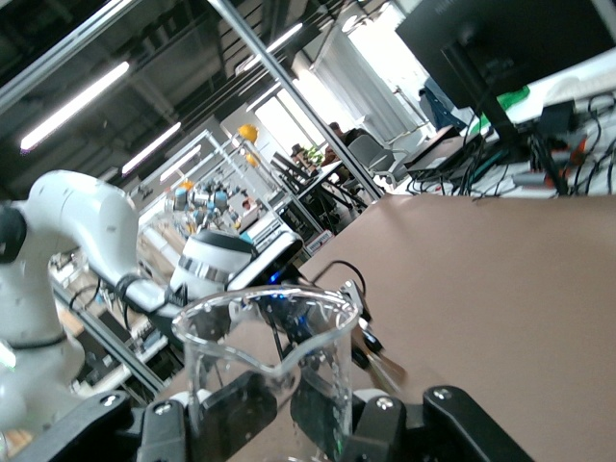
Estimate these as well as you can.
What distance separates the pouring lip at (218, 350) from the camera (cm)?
~10.1 cm
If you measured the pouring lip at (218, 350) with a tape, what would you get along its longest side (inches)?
~2.0 in
